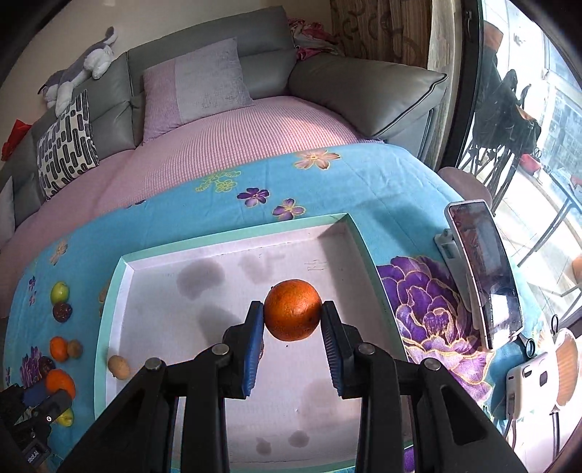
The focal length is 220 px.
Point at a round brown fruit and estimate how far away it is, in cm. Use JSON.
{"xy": [294, 302], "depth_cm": 11.6}
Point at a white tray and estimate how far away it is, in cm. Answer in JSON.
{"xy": [174, 298], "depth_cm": 22.2}
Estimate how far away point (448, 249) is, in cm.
22.1
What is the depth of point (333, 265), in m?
0.230
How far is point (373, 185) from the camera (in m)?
0.307
